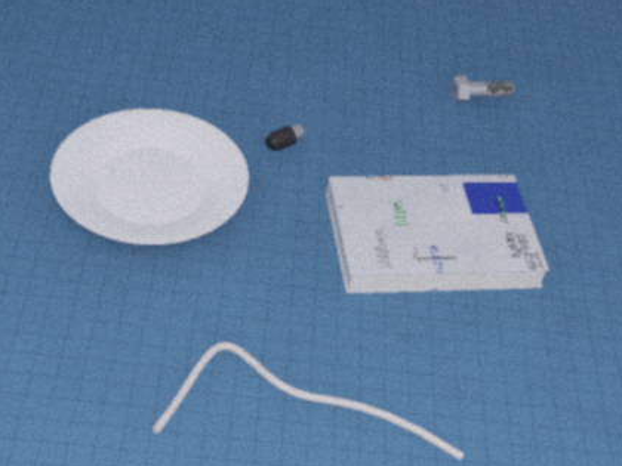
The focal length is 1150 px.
Question: Give me the depth of the bolt located at (477, 89). (in cm)
Answer: 116.6 cm

Question: Give me the depth of the book located at (433, 234). (in cm)
Answer: 100.6 cm

Question: Give me the depth of the plug located at (285, 138). (in cm)
Answer: 108.2 cm

Question: Give me the depth of the plate located at (148, 176). (in cm)
Answer: 104.3 cm

